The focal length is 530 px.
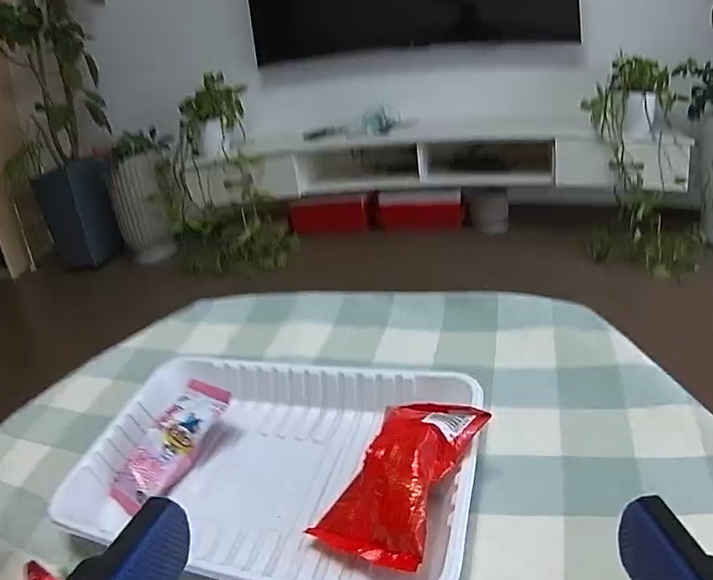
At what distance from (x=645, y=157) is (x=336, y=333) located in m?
1.595

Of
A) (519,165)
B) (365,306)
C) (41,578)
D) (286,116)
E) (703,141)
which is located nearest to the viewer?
(41,578)

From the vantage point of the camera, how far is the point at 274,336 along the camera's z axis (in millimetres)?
518

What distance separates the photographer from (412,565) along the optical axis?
23.8 cm

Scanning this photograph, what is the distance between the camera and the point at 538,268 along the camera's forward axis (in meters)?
1.681

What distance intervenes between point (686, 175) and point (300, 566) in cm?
186.7

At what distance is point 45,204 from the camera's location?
2240 millimetres

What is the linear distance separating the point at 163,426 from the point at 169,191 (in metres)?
2.018

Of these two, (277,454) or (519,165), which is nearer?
(277,454)

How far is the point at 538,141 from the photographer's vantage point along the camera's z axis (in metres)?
1.734

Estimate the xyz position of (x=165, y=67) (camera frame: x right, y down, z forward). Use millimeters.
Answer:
(-912, -1067, 2207)

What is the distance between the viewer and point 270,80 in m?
2.156

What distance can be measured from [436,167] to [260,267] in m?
0.792

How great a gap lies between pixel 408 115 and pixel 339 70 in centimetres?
35.2

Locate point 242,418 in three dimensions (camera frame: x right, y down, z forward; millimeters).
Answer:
(-94, 102, 407)

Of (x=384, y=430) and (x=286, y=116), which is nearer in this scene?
(x=384, y=430)

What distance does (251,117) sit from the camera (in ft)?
7.328

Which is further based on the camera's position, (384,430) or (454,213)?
(454,213)

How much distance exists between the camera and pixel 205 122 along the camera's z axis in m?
2.052

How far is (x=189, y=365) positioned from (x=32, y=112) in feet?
9.424

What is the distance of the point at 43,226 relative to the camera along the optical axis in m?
2.580

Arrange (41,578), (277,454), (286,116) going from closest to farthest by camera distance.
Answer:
1. (41,578)
2. (277,454)
3. (286,116)

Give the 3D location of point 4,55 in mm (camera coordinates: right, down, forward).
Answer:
(-1953, -1347, 2199)
